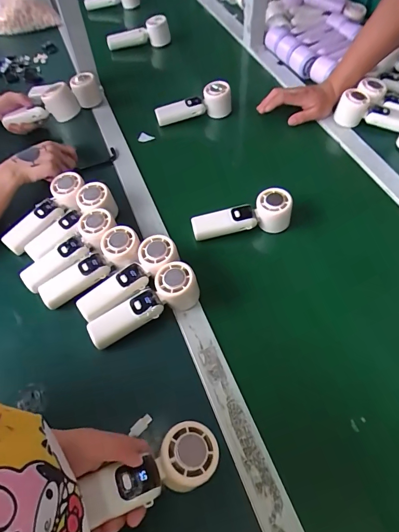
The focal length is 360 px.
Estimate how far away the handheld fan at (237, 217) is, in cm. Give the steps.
Opposite edges: (190, 219), (292, 209)
Actual size ≈ 16.9 cm
Size in the image = √((292 - 190)² + (219 - 209)²) = 102 px
Depth = focal length · actual size / size in the image = 360 · 16.9 / 102 = 59.6 cm
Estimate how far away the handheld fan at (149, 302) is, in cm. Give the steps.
Opposite edges: (87, 329), (196, 278)
Actual size ≈ 17.4 cm
Size in the image = √((196 - 87)² + (329 - 278)²) = 120 px
Depth = focal length · actual size / size in the image = 360 · 17.4 / 120 = 52.2 cm
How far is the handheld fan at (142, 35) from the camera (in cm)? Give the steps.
Opposite edges: (108, 48), (169, 27)
Actual size ≈ 18.2 cm
Size in the image = √((169 - 108)² + (48 - 27)²) = 65 px
Depth = focal length · actual size / size in the image = 360 · 18.2 / 65 = 100.8 cm
